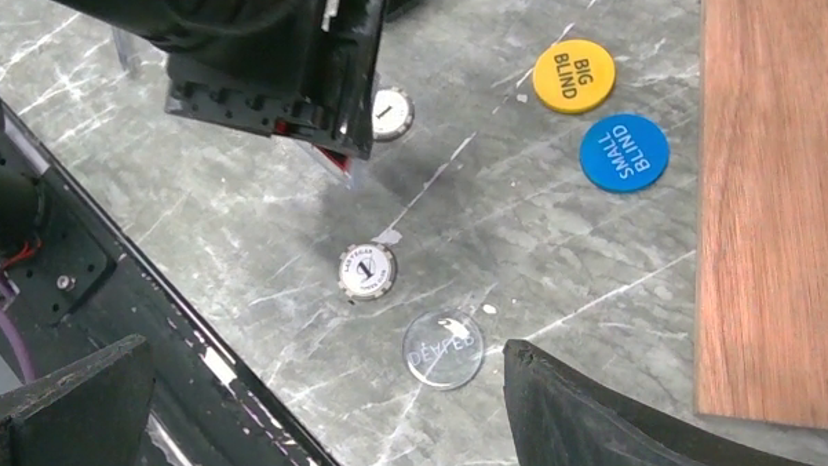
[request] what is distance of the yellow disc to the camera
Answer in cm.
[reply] 38.3 centimetres
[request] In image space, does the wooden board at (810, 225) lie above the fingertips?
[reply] Yes
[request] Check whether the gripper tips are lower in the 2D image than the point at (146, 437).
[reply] No
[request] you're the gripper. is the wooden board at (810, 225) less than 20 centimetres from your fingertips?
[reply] No
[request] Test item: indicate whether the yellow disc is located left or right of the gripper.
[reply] Right
